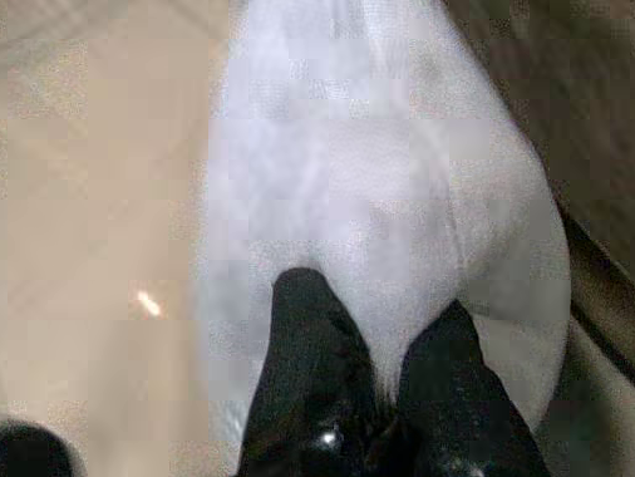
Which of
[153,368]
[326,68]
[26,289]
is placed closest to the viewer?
[326,68]

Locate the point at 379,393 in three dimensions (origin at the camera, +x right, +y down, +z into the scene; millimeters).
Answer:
(8, 20, 65)

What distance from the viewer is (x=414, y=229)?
0.072 metres

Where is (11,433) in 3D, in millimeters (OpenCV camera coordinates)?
(-191, 122, 319)

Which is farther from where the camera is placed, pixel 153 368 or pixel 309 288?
pixel 153 368

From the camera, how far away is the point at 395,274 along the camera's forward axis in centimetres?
6.9

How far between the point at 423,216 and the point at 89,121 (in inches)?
35.14

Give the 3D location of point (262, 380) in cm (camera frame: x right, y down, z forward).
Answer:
(-0.7, 2.0, 6.9)

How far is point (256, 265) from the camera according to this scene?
0.114 metres

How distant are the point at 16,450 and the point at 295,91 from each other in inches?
12.08

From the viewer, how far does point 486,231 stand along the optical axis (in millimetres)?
78

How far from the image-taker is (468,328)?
0.070 meters

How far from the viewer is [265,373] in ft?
0.230

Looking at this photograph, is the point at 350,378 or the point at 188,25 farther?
the point at 188,25

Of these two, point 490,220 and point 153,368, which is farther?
point 153,368

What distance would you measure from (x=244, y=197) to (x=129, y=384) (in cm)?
52.2

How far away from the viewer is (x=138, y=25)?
36.41 inches

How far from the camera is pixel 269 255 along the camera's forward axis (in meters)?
0.108

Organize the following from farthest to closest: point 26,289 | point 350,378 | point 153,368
point 26,289 > point 153,368 > point 350,378

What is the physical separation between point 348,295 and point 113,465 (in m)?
0.560

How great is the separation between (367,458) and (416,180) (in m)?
0.040

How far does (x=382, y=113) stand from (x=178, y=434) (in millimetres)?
506

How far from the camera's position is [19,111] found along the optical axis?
36.83 inches
